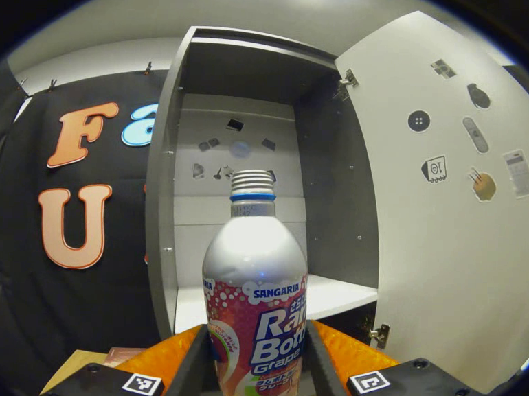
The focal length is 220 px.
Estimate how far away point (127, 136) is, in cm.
63.0
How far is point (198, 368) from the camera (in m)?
0.10
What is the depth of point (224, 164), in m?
0.55
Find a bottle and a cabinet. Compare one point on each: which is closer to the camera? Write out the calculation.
Bottle: at (256, 305), depth ≈ 9.6 cm
Cabinet: at (242, 154), depth ≈ 56.9 cm
Compare the depths: 9.6 < 56.9
Answer: bottle
